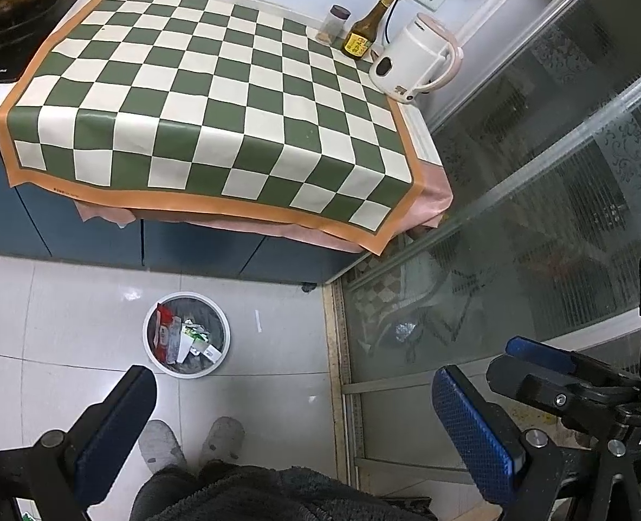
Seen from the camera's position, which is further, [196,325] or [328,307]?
[328,307]

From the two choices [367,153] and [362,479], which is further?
[362,479]

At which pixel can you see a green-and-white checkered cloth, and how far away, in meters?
(205,103), 0.478 meters

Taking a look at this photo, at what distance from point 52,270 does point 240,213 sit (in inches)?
31.21

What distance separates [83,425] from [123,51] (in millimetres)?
647

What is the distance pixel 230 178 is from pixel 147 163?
15.0 cm

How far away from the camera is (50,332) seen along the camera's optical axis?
79.3 cm

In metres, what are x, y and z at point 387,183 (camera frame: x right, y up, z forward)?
(0.131, 0.149, 0.628)

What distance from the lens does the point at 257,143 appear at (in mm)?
504

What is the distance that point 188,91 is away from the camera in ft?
1.546

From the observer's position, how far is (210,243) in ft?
2.726

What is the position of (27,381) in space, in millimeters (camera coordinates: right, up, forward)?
(-919, -380, 691)

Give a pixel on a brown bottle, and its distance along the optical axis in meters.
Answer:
[364, 32], 0.701 meters

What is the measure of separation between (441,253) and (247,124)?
0.646m

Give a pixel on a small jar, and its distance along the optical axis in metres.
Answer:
(335, 23), 0.703 metres

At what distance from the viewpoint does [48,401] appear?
2.322 feet

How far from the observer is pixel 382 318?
44.31 inches

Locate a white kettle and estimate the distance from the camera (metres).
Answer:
[416,62], 0.655 metres

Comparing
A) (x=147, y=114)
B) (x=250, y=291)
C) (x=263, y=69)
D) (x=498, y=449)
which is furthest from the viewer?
(x=250, y=291)

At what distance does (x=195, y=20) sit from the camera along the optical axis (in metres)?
0.564

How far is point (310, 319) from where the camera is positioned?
51.09 inches

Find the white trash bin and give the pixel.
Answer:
[161, 363]
